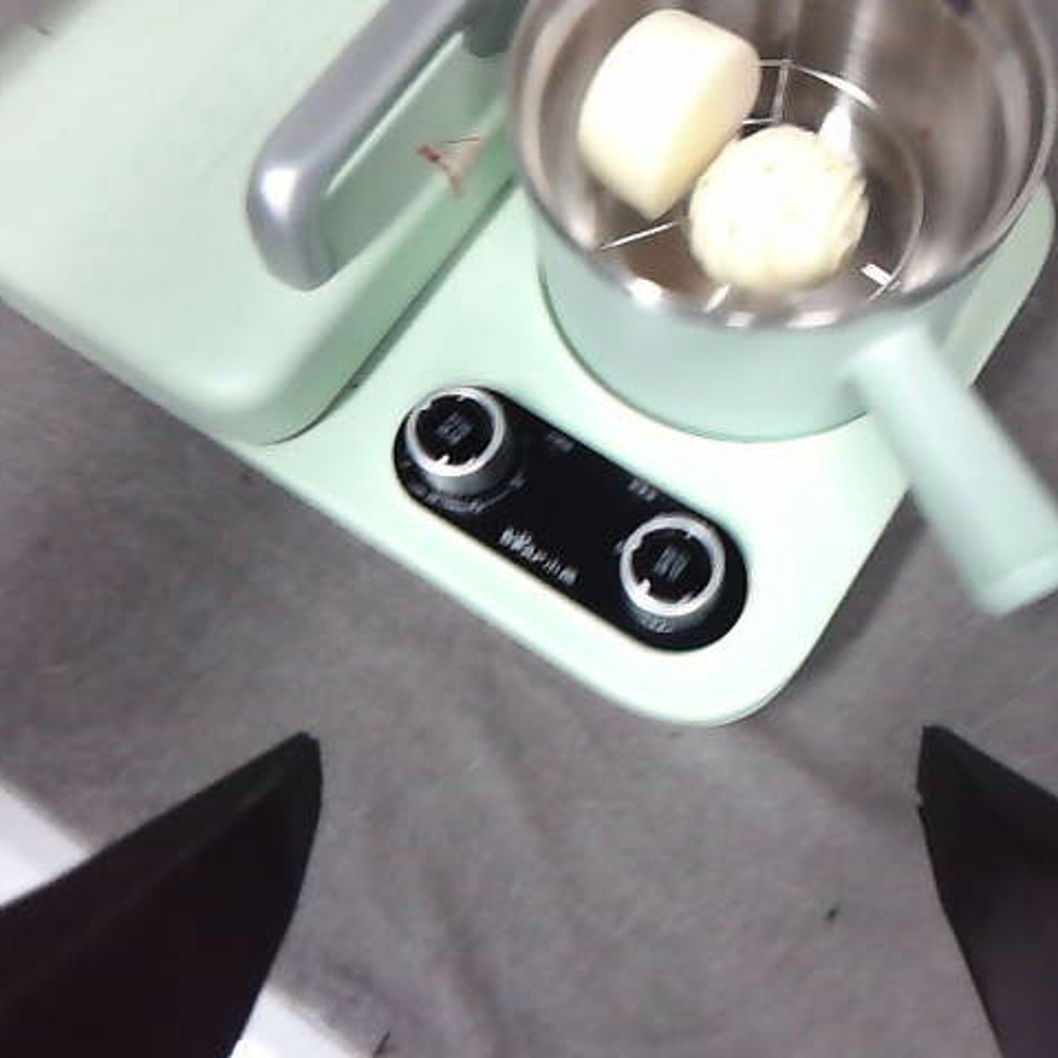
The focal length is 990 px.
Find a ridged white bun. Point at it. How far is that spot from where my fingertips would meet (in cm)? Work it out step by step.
Where the fingertips would meet: pixel (627, 764), depth ≈ 12.3 cm
Ridged white bun: pixel (779, 210), depth ≈ 29.4 cm
Ahead = object depth - fingertip depth = 29.4 - 12.3 = 17.1 cm
Right of the fingertips ≈ 4.6 cm
Down from the fingertips ≈ -12.3 cm
Straight-line distance = √(ahead² + right² + down²) = √(17.1² + 4.6² + (-12.3)²) = 21.6 cm
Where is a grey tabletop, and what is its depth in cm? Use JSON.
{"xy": [558, 882], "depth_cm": 35.2}
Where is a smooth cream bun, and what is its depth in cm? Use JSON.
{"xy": [666, 109], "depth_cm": 29.9}
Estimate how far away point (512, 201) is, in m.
0.375
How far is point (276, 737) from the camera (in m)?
0.372
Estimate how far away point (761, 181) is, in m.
0.296
